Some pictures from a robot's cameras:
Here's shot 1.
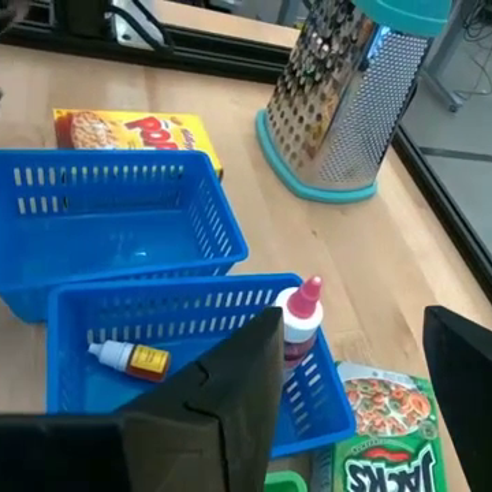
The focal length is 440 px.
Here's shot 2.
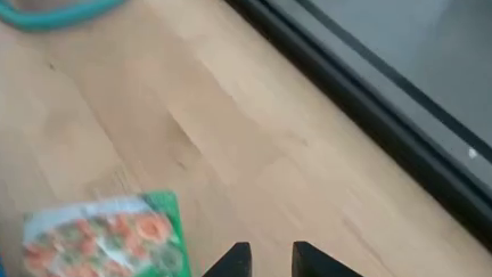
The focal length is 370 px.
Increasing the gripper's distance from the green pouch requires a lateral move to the right.
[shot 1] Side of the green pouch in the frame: right.
